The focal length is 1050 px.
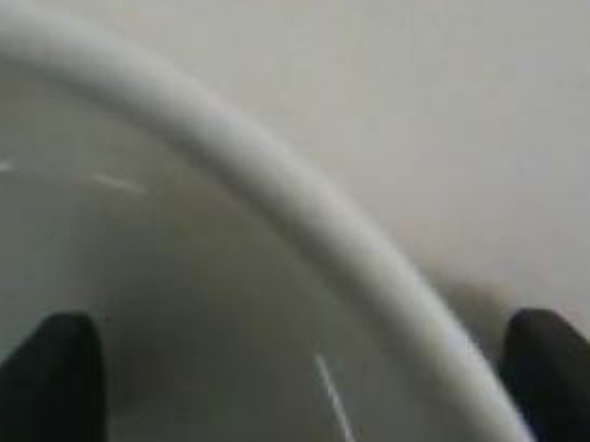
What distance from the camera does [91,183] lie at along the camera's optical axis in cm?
12.6

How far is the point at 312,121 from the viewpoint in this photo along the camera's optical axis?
124 millimetres

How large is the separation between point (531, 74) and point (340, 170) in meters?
0.03

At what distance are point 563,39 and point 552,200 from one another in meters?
0.02

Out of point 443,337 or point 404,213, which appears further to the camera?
point 404,213

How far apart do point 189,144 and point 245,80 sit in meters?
0.06

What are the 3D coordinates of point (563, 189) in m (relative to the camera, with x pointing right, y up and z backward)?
(0.030, 0.004, -0.120)

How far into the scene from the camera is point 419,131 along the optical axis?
0.12 m

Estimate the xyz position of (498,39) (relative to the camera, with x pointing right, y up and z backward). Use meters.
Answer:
(0.023, 0.020, -0.117)

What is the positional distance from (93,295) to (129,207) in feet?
0.04

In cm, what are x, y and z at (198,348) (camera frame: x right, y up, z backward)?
(-1.2, -1.5, -12.9)

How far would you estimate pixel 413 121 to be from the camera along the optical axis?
12.1 centimetres

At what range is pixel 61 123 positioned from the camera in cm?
12.0

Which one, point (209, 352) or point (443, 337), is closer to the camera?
point (443, 337)

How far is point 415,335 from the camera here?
0.07 meters

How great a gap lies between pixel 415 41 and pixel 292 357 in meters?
0.04

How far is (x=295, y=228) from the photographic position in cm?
6.9

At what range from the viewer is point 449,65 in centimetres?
11.9

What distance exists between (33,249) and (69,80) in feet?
0.20

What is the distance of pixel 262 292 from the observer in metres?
0.12

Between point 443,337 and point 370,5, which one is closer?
point 443,337
